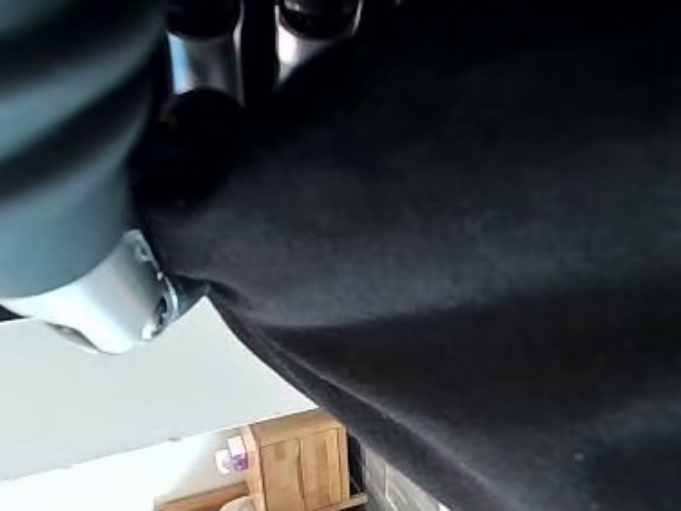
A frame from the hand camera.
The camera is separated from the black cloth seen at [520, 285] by 0.067 m.
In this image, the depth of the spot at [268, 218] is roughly 0.073 m.
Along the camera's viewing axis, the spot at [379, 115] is 0.070 m out.
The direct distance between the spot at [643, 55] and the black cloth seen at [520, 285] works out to 0.026 m.
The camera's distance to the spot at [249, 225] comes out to 0.074 m.
